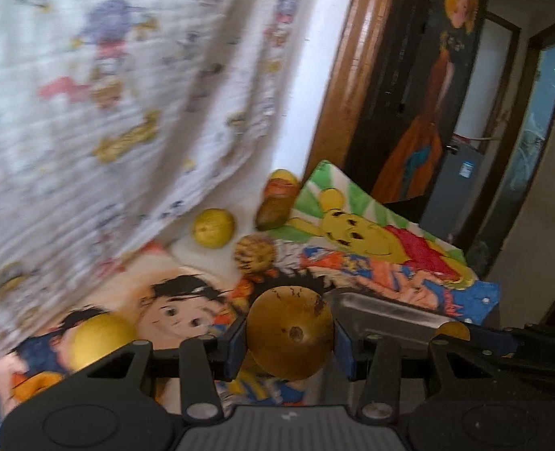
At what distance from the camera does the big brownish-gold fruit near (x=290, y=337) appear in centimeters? 12.4 centimetres
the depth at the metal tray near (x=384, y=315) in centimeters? 34.7 centimetres
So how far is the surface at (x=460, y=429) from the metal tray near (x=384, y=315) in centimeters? 32.8 centimetres
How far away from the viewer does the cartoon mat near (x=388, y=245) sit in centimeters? 53.3 centimetres
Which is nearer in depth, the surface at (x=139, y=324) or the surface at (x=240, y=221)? The surface at (x=139, y=324)
